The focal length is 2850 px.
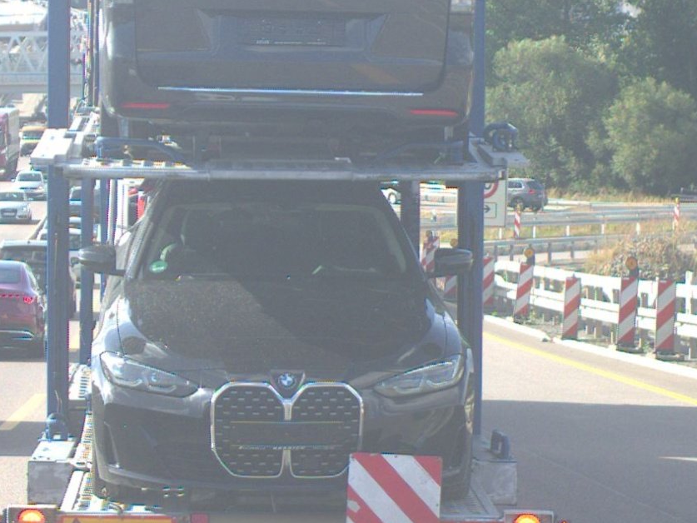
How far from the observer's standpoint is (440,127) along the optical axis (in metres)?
13.5

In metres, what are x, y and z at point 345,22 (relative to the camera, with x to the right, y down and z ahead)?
(-0.02, -1.12, 13.52)

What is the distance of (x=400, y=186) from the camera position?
13.8 meters

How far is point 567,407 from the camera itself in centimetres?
3072

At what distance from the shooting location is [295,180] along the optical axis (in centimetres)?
1379

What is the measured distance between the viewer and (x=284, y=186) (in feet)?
45.3

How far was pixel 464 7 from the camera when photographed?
13.5 m

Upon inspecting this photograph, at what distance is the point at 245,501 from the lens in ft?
48.1

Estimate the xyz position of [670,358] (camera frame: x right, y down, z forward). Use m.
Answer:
(4.69, 1.41, 41.77)

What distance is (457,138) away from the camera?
46.2ft

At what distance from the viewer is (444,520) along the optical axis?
42.0 feet

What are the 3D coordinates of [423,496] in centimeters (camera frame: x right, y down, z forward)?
(34, 106, 1289)
